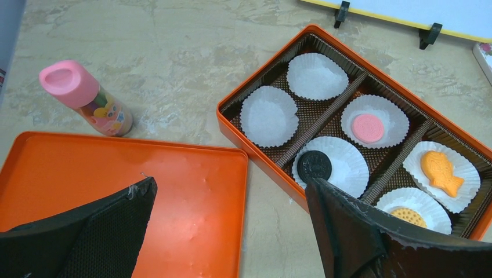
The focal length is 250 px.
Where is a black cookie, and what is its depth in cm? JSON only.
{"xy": [313, 163], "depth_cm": 32.2}
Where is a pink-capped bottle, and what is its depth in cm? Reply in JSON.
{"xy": [67, 81], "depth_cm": 24.5}
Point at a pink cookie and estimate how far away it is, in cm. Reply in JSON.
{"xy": [368, 127], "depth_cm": 35.4}
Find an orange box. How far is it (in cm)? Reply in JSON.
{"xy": [455, 137], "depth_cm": 31.6}
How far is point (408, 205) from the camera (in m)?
0.321
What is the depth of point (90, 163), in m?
0.341
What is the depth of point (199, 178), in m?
0.336
